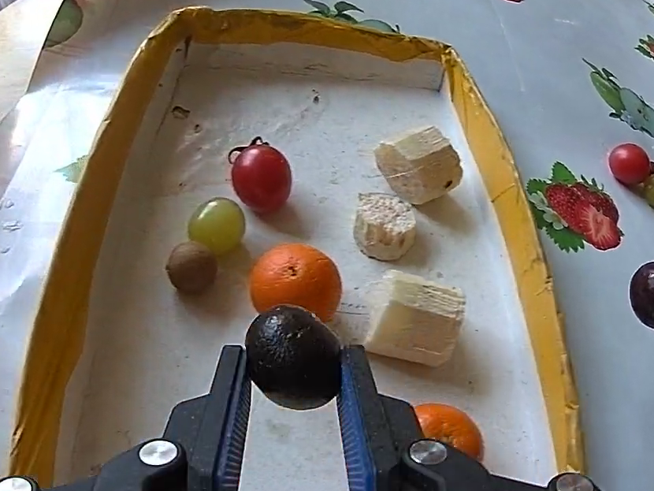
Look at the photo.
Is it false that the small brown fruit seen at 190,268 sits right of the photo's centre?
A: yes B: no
A
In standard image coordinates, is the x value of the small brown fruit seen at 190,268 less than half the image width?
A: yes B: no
A
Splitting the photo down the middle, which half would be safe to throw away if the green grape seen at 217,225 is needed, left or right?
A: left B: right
B
